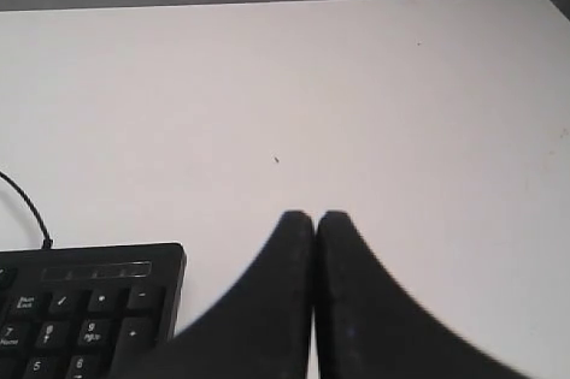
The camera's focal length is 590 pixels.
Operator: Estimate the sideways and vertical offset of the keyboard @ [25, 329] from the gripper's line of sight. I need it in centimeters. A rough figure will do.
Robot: left 14, down 12
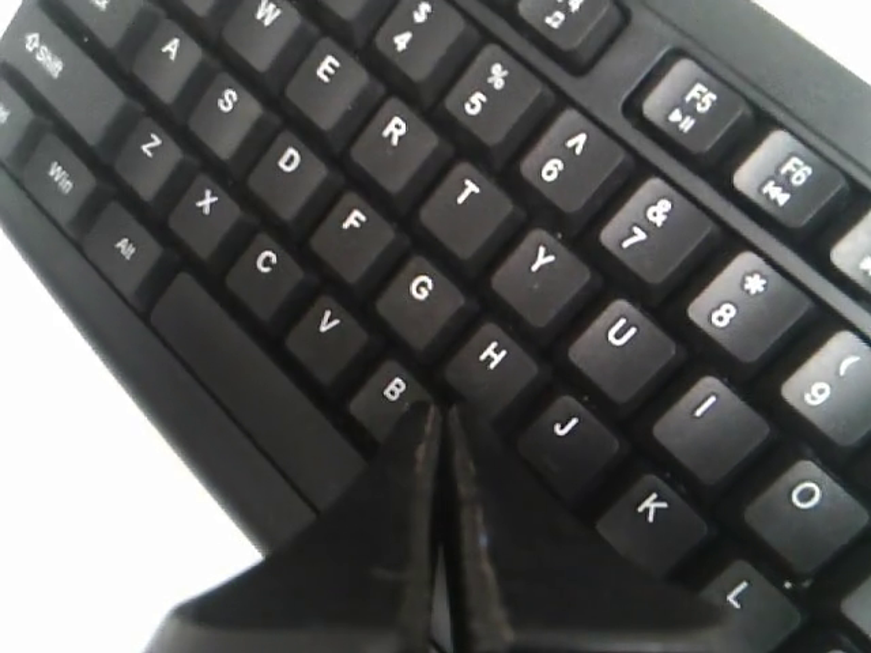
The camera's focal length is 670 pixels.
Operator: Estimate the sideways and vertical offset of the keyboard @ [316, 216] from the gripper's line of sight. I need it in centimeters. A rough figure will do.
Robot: left 3, up 4
